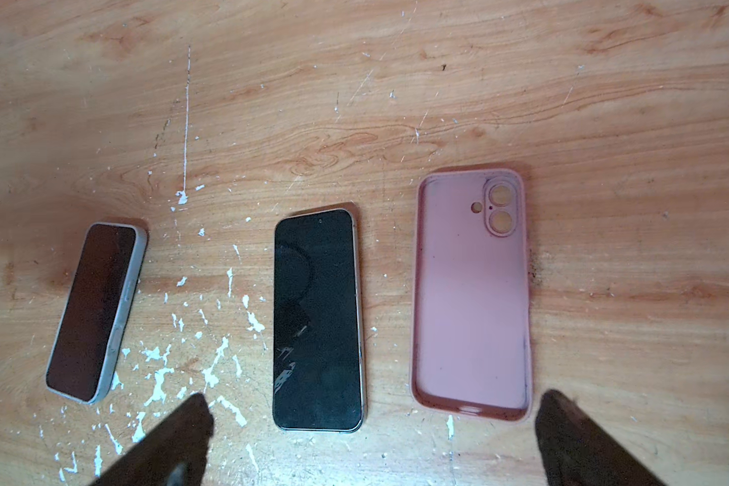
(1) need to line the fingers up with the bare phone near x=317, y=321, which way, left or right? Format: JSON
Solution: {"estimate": "left"}
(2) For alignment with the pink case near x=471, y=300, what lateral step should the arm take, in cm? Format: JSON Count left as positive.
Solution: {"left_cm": -6.7}
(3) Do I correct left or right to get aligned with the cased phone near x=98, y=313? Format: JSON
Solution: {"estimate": "left"}
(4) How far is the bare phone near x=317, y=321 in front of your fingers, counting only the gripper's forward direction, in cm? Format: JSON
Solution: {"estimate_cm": 13.1}
